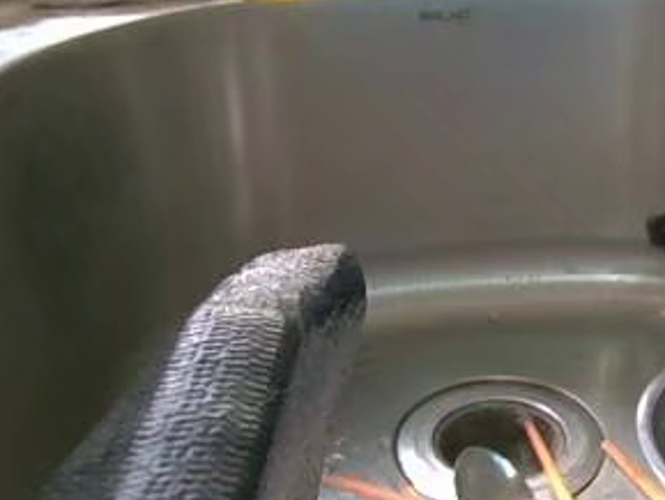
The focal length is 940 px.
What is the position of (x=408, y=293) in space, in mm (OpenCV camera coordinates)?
(48, 27, 587)

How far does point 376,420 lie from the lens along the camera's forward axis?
514mm

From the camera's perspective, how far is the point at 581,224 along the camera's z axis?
0.578 m

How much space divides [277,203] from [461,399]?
0.512 feet

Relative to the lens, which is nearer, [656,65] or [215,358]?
[215,358]

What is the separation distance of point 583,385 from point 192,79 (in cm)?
27.6

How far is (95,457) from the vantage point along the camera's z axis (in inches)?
2.69

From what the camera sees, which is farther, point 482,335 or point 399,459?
point 482,335

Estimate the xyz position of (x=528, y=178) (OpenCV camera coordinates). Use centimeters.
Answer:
(12.1, -4.4, 57.2)

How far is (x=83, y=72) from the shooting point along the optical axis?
47.5 cm

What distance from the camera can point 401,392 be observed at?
20.95 inches

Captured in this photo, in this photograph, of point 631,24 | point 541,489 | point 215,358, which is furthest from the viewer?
point 631,24

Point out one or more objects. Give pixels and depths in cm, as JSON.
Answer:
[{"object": "spoon", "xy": [493, 485], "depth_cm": 44.7}]

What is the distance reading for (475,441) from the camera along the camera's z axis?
1.628ft

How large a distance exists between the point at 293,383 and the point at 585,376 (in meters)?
0.484

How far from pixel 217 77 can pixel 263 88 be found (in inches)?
1.07

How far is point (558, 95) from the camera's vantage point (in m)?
0.549

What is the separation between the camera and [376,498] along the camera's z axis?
46.3cm
